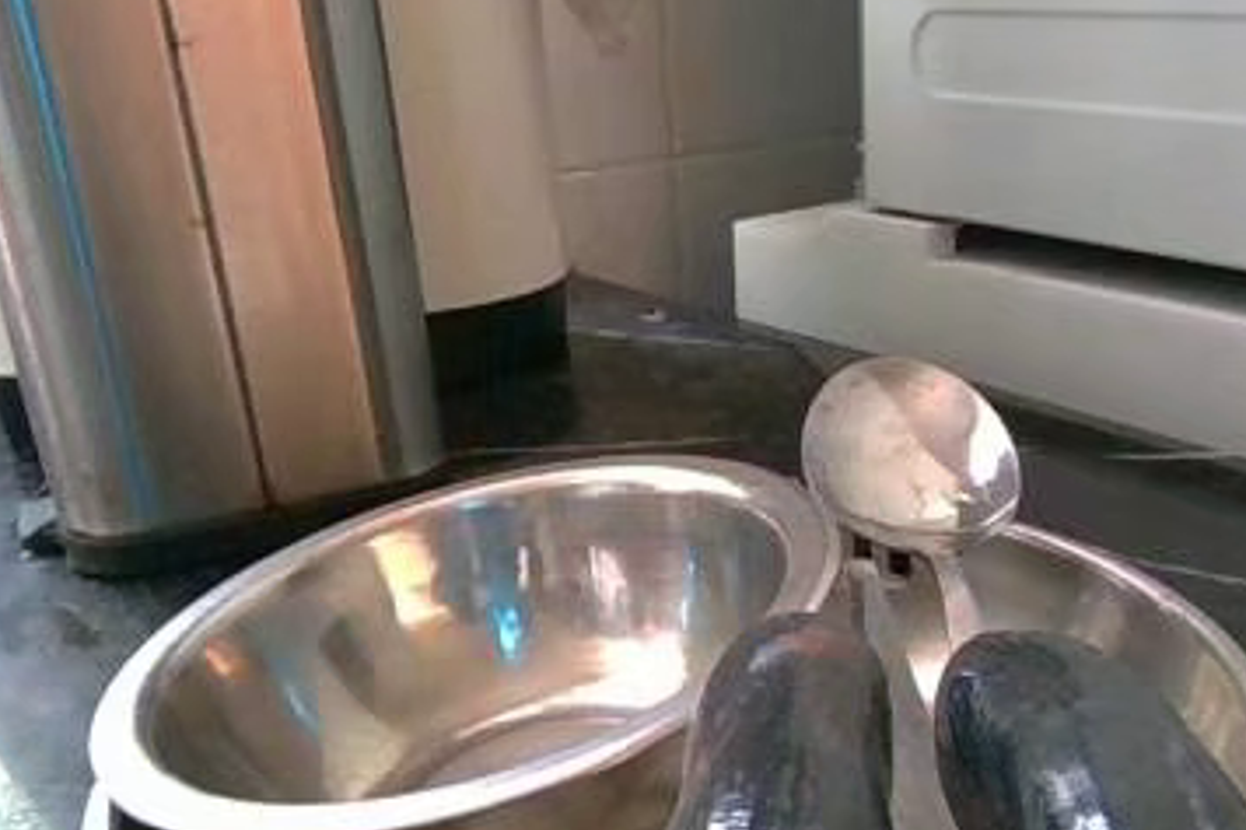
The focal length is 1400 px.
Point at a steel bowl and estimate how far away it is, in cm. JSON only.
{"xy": [428, 709], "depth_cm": 25.0}
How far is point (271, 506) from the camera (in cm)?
37.1
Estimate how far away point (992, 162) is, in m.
0.51
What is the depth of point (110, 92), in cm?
32.4
